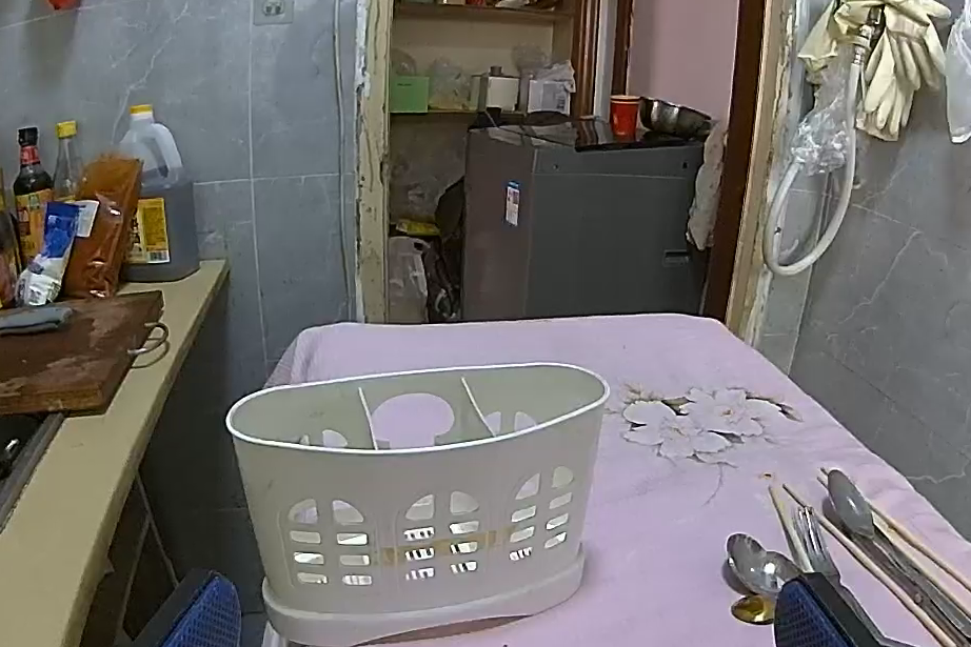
Question: If the camera photo were rotated 360 degrees, which side of the chopstick at pixel column 825, row 521 would the white plastic utensil caddy at pixel column 380, row 540 appear on: right or left?
Answer: Left.

Question: The chopstick at pixel column 825, row 521 would end up on which side, left or right, if the picture were turned through 180°?
Answer: Left.

Question: In which direction, right or left, would the wooden cutting board at pixel column 71, row 368 travel across the frame if it were brought toward the middle?
Answer: Right.

